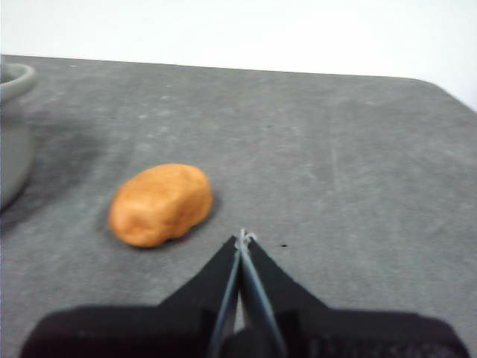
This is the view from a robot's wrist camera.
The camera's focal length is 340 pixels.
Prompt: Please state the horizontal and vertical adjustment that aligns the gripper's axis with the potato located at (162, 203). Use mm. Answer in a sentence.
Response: The sideways and vertical offset from the gripper's axis to the potato located at (162, 203) is 63 millimetres left and 39 millimetres down.

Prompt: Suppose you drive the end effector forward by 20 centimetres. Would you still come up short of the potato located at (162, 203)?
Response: No

